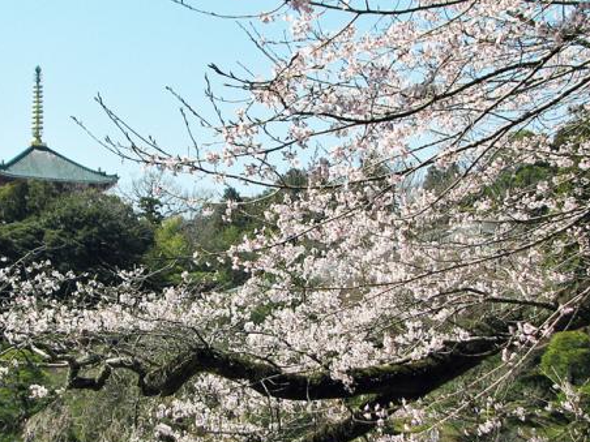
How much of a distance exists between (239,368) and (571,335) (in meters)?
9.52

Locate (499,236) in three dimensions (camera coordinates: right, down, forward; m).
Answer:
(0.73, 0.06, 3.23)

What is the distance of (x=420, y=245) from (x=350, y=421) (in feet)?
2.35

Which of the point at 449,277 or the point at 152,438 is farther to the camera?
the point at 152,438

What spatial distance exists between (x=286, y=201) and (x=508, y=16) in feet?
3.66

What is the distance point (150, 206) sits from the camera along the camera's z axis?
83.1 feet

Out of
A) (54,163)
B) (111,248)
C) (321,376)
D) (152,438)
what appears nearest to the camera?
(321,376)

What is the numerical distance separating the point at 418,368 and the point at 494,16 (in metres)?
1.28

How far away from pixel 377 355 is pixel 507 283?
61 cm

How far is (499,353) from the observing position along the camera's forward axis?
12.6 ft

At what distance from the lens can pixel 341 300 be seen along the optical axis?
4952 millimetres

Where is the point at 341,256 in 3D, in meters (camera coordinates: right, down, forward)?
(0.22, 0.17, 4.30)

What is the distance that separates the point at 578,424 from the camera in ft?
13.2

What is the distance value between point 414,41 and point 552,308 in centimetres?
101

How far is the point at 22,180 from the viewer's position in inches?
1131

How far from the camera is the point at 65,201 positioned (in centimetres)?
2400

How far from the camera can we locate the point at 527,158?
305 cm

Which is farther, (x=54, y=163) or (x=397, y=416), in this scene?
(x=54, y=163)

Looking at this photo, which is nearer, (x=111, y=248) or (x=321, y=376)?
(x=321, y=376)

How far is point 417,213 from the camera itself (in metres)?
2.53

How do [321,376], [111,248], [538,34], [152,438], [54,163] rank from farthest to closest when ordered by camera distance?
1. [54,163]
2. [111,248]
3. [152,438]
4. [321,376]
5. [538,34]

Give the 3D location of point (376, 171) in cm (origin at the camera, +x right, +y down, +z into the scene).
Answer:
(26, -16, 282)

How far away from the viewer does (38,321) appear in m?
5.02
